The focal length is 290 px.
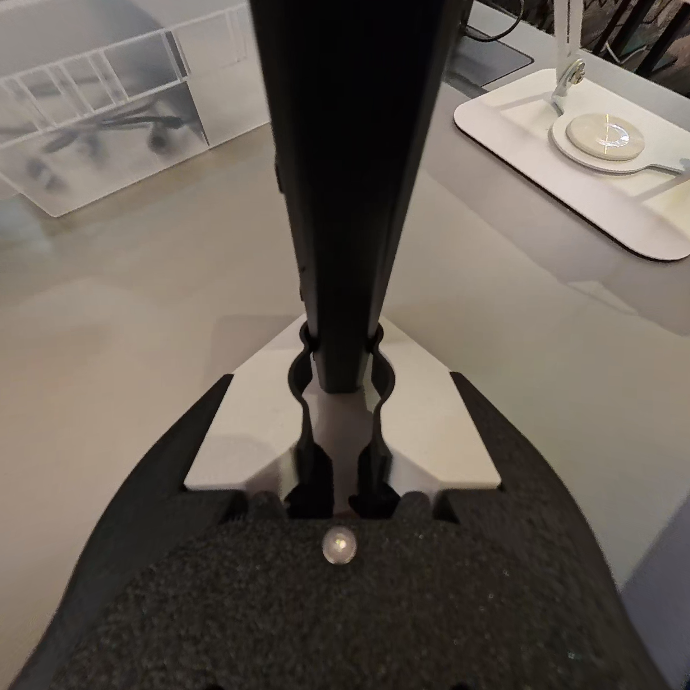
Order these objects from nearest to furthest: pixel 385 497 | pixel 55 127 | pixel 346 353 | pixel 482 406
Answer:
pixel 482 406
pixel 346 353
pixel 385 497
pixel 55 127

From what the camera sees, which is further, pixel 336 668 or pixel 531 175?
pixel 531 175

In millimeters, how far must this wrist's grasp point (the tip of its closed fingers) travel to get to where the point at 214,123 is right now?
220

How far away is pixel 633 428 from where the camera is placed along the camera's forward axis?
159mm

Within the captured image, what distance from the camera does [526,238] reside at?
0.216 m

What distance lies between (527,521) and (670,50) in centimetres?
312.2

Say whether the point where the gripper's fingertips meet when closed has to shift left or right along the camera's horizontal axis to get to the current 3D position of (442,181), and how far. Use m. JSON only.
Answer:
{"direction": "right", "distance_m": 0.082}

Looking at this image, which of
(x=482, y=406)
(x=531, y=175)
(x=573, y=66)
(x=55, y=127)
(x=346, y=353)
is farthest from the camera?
(x=573, y=66)

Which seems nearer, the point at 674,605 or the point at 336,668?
the point at 336,668

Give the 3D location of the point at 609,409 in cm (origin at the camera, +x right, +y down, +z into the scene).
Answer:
(14.9, 3.6, 16.3)

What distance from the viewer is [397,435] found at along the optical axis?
2.89 inches

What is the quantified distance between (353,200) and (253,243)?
0.181m

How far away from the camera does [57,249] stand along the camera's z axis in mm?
207

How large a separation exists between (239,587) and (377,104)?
0.240 ft

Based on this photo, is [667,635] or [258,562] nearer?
[258,562]

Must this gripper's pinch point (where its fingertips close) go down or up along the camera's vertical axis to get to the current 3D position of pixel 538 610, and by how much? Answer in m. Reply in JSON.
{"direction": "down", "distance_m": 0.054}

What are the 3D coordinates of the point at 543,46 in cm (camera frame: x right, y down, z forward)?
(23.3, -35.1, 34.1)

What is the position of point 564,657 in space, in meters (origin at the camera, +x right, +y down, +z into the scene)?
(0.029, 0.041, 0.038)

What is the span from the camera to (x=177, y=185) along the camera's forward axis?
0.236 meters

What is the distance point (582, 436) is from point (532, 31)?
490 mm

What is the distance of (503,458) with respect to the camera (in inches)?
2.68

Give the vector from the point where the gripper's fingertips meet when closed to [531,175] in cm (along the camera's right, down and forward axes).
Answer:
(15.5, -12.5, 8.7)

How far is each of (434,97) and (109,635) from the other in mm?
89

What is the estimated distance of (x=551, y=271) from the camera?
8.02 inches

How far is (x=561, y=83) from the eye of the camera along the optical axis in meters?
0.271

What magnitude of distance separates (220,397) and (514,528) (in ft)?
0.255

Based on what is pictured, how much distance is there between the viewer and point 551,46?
340mm
